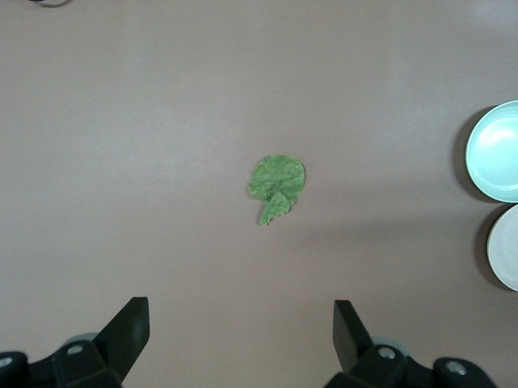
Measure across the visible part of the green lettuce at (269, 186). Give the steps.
True size: about 10.3 cm
Opposite edges: (251, 177), (296, 200)
Apparent size = sqrt((296 - 251)^2 + (200 - 177)^2) = 51 px
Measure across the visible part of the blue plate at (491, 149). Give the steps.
True size: about 17.2 cm
Opposite edges: (492, 109), (492, 197)
Apparent size = 197 - 109 = 88 px
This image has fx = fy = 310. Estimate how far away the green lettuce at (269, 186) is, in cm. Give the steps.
Depth = focal length * true size / apparent size = 310 * 10.3 / 51 = 62.6 cm
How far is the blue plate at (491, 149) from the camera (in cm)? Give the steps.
Depth = focal length * true size / apparent size = 310 * 17.2 / 88 = 60.6 cm
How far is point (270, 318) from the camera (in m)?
0.674
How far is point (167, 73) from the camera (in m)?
0.622
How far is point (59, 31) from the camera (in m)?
0.616
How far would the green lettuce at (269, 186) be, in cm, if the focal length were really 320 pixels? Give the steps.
Depth = focal length * true size / apparent size = 320 * 10.3 / 51 = 64.6 cm
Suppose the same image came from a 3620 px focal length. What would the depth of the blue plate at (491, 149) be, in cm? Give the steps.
Depth = focal length * true size / apparent size = 3620 * 17.2 / 88 = 707.5 cm
